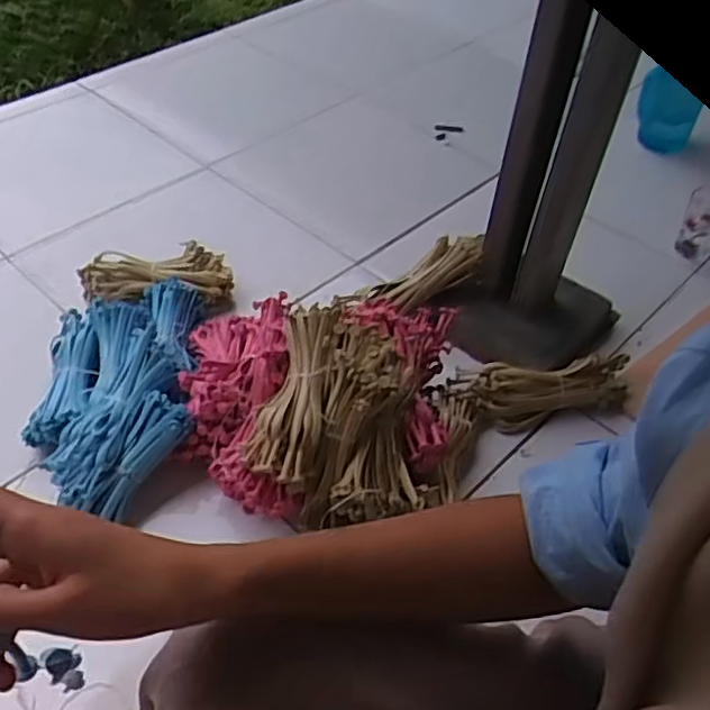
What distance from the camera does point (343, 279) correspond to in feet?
3.64

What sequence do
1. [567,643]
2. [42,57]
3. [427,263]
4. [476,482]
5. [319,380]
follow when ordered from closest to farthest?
[567,643]
[319,380]
[476,482]
[427,263]
[42,57]

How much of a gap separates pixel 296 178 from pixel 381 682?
1.35 metres

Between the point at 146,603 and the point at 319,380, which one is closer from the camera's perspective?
the point at 146,603

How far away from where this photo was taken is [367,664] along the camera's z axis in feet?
1.15

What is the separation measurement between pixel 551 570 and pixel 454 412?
0.51m

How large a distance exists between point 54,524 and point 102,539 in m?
0.02

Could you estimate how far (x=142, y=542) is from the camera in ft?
1.05

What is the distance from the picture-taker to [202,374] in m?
0.83

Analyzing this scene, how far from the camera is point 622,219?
1.10 meters

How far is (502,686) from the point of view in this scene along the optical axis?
40.3 cm

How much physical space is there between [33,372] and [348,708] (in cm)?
96.9

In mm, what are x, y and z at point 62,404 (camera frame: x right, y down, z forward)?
(-349, 60, 855)

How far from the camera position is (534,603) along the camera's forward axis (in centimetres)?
39.5

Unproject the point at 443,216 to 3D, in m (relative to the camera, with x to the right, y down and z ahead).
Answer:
(0.149, -0.235, 1.213)

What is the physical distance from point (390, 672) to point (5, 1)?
2.20 metres

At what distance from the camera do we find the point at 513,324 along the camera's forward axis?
97.8 cm

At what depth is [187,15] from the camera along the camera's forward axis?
7.723ft

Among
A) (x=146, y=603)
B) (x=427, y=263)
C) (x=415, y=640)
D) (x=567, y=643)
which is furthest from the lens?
(x=427, y=263)

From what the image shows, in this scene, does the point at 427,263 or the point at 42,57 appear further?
the point at 42,57

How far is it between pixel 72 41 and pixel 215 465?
65.61 inches

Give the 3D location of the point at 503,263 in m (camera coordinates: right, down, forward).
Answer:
(0.200, -0.123, 0.966)

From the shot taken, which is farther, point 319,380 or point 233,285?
point 233,285
